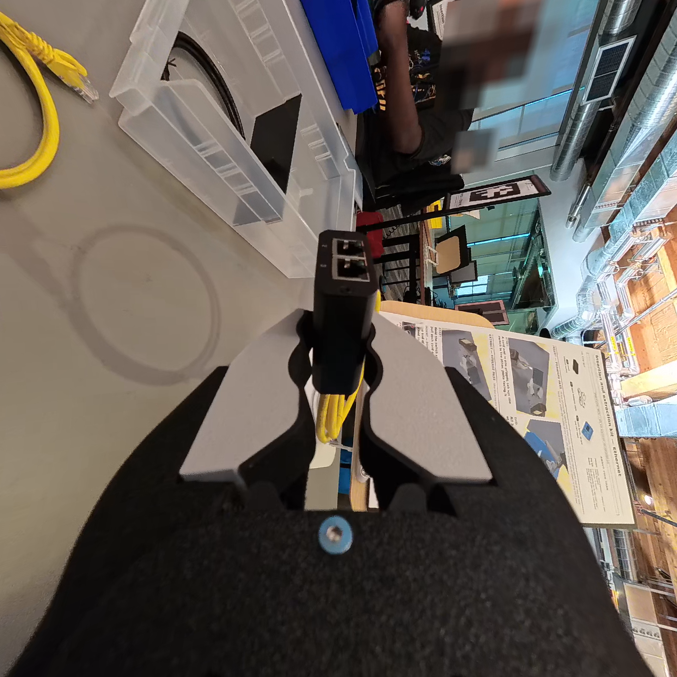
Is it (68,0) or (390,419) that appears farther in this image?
(68,0)

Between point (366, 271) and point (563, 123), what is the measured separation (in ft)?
22.978

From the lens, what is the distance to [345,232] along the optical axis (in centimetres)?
12.0

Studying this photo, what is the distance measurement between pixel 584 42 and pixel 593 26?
10.31 inches

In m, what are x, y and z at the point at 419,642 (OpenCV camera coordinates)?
(0.011, 0.041, 0.038)

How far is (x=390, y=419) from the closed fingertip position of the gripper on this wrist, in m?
0.076

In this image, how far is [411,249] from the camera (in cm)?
285.7

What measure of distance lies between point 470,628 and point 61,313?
0.887 ft

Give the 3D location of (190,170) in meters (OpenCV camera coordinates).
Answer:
(-0.143, -0.162, 0.273)

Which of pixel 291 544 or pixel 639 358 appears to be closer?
pixel 291 544

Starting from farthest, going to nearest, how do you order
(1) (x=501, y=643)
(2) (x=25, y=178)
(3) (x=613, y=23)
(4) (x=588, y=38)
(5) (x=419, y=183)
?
(4) (x=588, y=38)
(3) (x=613, y=23)
(5) (x=419, y=183)
(2) (x=25, y=178)
(1) (x=501, y=643)

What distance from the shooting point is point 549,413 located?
1.498 ft

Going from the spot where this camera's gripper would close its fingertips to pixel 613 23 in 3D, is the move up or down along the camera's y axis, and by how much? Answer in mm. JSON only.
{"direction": "up", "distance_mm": 3530}

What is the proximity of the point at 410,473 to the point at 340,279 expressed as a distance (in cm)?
6.1

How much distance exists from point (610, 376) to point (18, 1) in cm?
552.0

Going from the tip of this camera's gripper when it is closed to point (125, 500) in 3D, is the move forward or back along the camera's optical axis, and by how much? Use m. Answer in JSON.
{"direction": "back", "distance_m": 0.086}

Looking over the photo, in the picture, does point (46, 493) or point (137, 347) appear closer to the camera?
point (46, 493)

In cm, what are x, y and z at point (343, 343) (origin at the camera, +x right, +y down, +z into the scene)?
(0.2, 0.2, 10.5)

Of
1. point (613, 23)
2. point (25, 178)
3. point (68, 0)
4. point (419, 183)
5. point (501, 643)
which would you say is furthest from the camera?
point (613, 23)

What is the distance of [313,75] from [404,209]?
128.6 cm

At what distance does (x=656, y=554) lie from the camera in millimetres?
3808

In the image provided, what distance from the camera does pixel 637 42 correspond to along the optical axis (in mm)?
3346

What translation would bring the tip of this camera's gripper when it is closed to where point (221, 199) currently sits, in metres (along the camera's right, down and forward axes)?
(-0.125, -0.139, 0.163)

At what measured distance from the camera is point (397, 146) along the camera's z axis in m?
1.032

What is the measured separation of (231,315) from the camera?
34.7 cm

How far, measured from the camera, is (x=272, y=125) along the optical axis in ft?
1.247

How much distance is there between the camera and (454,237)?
9.003 feet
